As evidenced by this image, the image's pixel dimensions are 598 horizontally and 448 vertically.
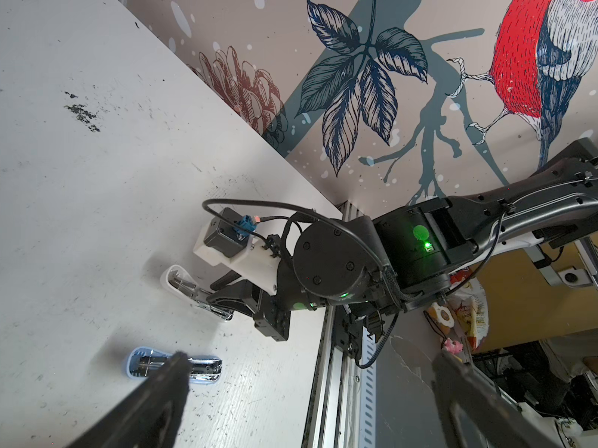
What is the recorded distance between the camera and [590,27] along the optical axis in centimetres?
39.8

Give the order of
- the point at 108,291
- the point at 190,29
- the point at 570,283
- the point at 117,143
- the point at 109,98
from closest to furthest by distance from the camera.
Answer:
the point at 108,291 → the point at 117,143 → the point at 109,98 → the point at 190,29 → the point at 570,283

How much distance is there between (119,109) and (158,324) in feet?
1.060

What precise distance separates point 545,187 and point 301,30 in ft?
1.630

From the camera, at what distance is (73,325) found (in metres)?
0.264

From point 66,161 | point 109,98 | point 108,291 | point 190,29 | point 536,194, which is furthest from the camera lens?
point 190,29

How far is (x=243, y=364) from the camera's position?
349mm

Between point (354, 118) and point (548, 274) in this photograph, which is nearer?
point (354, 118)

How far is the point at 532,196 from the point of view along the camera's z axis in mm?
247

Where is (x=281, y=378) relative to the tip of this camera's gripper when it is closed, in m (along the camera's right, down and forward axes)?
(-0.028, 0.159, 0.276)

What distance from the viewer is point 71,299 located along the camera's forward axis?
272mm

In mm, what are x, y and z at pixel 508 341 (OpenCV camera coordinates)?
(931, 488, 1086)

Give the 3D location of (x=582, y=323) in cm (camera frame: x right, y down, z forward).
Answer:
(105.1, 34.3, 89.1)

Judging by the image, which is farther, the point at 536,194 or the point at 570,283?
the point at 570,283

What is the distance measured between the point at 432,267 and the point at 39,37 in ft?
1.989

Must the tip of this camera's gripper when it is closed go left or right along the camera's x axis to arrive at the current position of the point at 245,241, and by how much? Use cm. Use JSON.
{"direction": "left", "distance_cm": 5.3}

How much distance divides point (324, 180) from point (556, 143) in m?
0.535

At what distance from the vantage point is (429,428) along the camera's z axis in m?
0.512

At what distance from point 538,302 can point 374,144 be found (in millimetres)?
926

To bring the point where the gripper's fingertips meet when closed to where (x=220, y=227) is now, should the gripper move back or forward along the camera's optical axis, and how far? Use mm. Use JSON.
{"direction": "forward", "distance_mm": 129}

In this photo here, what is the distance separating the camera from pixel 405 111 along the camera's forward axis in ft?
1.813

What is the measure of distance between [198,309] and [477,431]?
0.333 meters

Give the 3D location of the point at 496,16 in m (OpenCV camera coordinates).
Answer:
(0.346, -0.339, 0.416)

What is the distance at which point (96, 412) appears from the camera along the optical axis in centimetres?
24.7

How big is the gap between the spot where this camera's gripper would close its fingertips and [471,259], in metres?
0.210

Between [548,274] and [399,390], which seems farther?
[548,274]

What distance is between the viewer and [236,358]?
345mm
